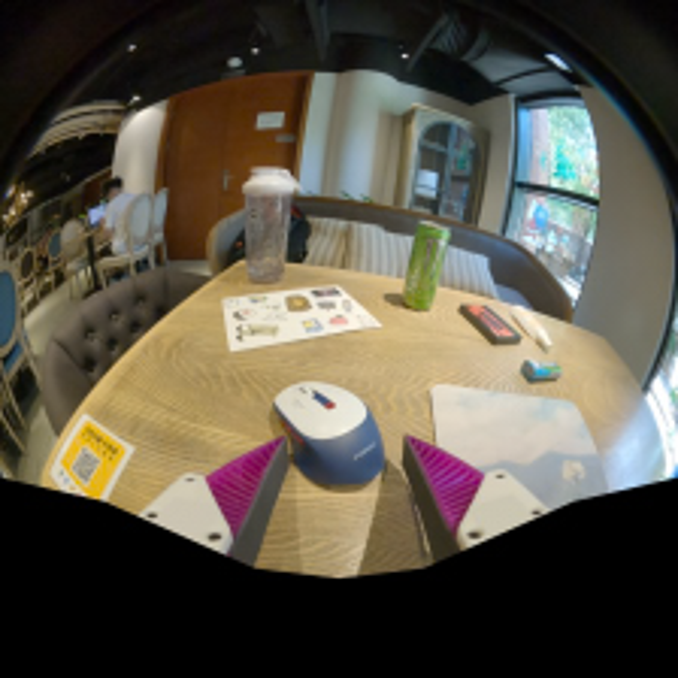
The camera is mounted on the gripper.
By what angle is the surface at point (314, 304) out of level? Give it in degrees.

1

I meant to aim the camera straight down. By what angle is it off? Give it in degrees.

57

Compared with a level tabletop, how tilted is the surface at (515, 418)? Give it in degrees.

1

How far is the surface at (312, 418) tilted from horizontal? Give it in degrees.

11

